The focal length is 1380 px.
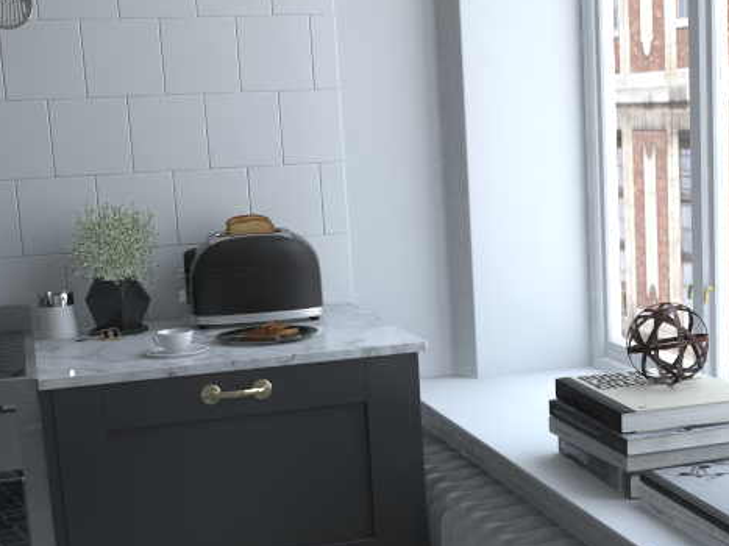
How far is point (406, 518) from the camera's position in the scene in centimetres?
275

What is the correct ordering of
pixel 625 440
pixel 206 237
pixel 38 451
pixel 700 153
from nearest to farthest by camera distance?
1. pixel 625 440
2. pixel 38 451
3. pixel 700 153
4. pixel 206 237

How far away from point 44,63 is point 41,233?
365 millimetres

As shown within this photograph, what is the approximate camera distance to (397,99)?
329 centimetres

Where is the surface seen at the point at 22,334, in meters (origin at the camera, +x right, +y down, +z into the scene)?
(-0.73, 0.14, 3.06)

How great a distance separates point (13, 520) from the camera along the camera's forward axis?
2.57 m

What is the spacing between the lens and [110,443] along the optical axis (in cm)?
261

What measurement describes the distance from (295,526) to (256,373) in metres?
0.32

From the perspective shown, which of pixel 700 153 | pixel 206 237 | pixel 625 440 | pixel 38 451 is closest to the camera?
pixel 625 440

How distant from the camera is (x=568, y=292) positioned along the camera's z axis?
335cm

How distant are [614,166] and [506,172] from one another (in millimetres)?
255

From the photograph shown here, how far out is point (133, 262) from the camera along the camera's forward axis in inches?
118

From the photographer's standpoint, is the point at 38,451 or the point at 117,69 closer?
the point at 38,451

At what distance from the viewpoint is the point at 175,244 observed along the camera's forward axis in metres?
3.21

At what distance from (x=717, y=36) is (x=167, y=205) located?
4.17 feet

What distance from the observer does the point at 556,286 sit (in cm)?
334

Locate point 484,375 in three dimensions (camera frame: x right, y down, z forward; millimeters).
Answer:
(289, 246, 3320)

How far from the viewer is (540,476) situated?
2.40 metres

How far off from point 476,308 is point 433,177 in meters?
0.33

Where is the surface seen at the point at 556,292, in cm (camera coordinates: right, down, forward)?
(47, 5, 334)

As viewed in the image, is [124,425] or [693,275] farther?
[693,275]

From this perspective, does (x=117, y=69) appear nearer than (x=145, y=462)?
No

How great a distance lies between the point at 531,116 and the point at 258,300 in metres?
0.80
